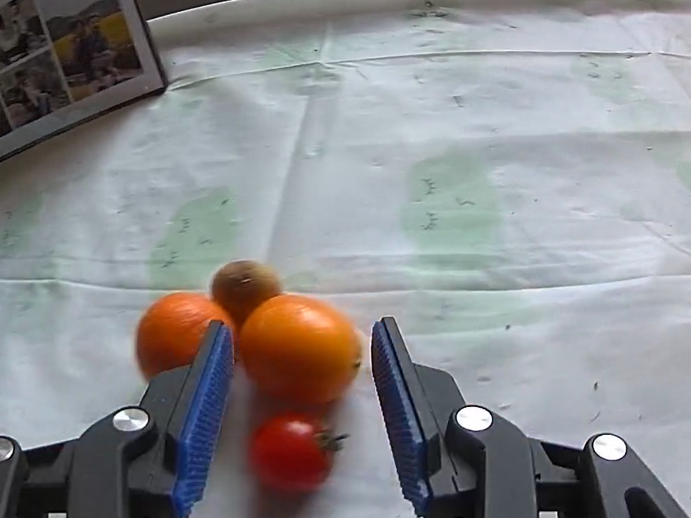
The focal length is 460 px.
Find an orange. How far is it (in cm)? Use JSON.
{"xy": [299, 347], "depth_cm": 14.2}
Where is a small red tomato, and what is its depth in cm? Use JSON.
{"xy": [291, 452], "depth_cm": 12.5}
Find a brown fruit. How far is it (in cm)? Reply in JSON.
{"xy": [241, 286], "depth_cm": 17.4}
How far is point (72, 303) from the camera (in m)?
0.215
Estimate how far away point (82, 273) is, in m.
0.228
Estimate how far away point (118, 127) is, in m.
0.332
